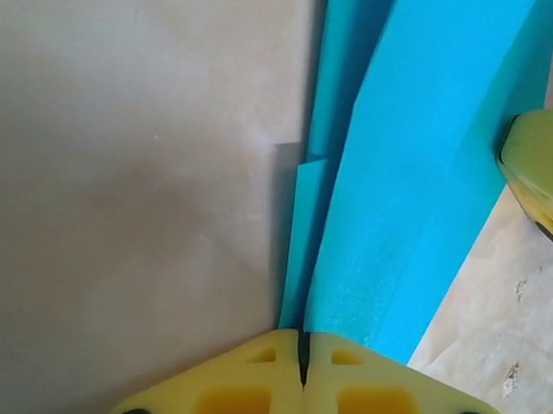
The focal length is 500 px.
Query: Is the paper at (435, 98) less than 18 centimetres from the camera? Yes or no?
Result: yes
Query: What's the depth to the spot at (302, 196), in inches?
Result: That's 3.3 inches.
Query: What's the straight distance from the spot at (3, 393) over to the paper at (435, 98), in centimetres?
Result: My estimate is 8.1 centimetres.
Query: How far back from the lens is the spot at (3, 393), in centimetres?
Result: Close to 6.5 centimetres.
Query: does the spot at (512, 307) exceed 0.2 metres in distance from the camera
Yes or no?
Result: no
